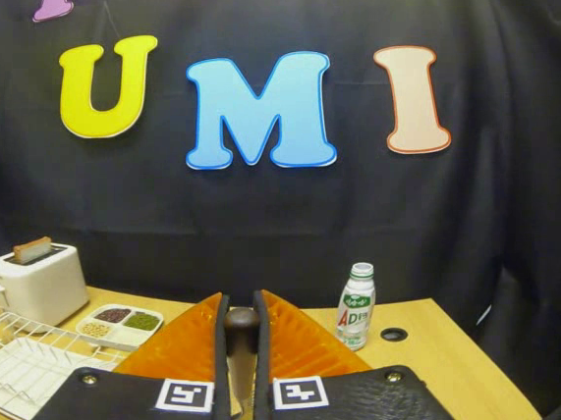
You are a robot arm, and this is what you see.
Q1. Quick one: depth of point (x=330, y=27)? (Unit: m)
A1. 0.616m

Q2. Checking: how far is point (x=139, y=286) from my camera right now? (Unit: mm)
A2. 759mm

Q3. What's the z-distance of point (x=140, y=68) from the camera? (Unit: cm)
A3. 64.4cm

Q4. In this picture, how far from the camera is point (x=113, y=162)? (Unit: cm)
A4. 69.3cm

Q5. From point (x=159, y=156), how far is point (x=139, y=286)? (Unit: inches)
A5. 15.3in

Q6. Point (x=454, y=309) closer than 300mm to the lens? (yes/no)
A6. no

